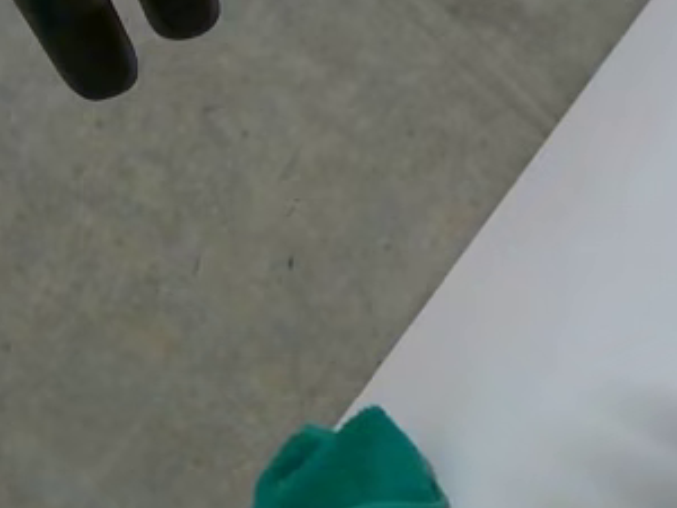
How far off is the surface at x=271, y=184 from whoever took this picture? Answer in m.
approximately 0.648 m
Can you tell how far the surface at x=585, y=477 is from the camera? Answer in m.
approximately 0.333 m
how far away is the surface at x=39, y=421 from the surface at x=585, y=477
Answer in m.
approximately 0.422 m
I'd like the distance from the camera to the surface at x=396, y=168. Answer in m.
approximately 0.663 m
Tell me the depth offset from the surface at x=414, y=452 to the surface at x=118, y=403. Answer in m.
approximately 0.208 m
